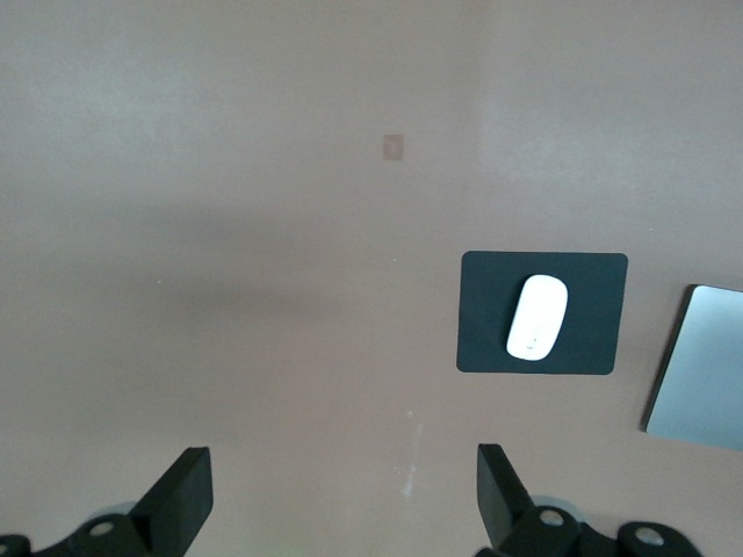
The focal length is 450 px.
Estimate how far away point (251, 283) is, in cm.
58.3
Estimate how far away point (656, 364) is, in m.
0.59
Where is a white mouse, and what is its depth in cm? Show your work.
Position in the image: (542, 302)
Endpoints: (526, 359), (550, 277)
Size in the image = sqrt((550 - 526)**2 + (359 - 277)**2) = 85 px
Real size ~ 11.0 cm
Distance = focal length * real size / size in the image = 450 * 11.0 / 85 = 58.2 cm
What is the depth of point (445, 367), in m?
0.60
